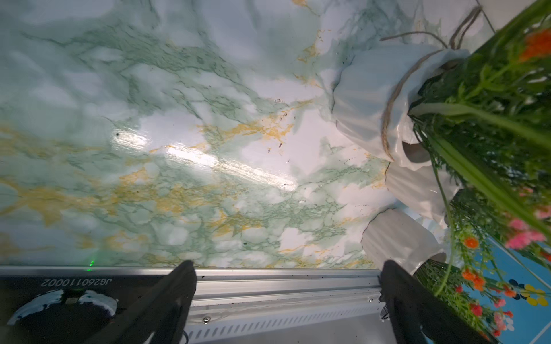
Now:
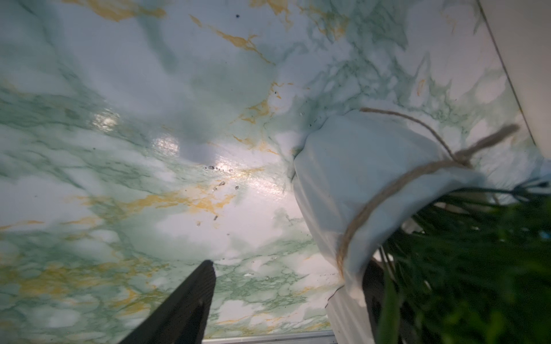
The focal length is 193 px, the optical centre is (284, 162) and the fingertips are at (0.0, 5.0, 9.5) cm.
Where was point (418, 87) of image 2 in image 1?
[417, 27]
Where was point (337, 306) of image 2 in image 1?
[372, 235]
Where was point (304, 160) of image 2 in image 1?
[341, 89]
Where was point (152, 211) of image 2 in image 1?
[240, 139]
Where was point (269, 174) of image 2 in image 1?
[316, 105]
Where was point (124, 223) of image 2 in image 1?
[222, 148]
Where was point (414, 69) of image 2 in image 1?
[412, 12]
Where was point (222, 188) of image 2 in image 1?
[285, 118]
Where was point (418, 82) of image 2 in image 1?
[416, 22]
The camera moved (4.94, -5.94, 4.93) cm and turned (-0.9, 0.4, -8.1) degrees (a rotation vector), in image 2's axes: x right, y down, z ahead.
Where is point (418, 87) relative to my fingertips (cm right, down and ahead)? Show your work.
Same point in image 1: (417, 27)
Lens distortion: small, but non-square pixels can throw off triangulation
Estimated depth ≈ 15.0 cm
Right of the camera ≈ 10.4 cm
Down from the camera ≈ -5.4 cm
Offset = (right, down, depth) - fingertips = (10.4, -5.4, 15.0) - (0.0, 5.0, 9.5) = (10.4, -10.4, 5.5) cm
If I closed now, would that point be between the fingertips? no
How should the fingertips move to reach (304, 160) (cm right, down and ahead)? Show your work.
Same point in image 1: (341, 89)
Lens distortion: small, but non-square pixels can throw off triangulation
Estimated depth ≈ 12.9 cm
Right of the camera = (x - centre x) * depth / focal length = (304 - 284) * 12.9 / 193 = 1.3 cm
Down from the camera = (y - centre y) * depth / focal length = (160 - 162) * 12.9 / 193 = -0.1 cm
Offset = (right, down, depth) - fingertips = (1.3, -0.1, 12.9) - (0.0, 5.0, 9.5) = (1.3, -5.1, 3.4) cm
If I closed now, would that point be between the fingertips? no
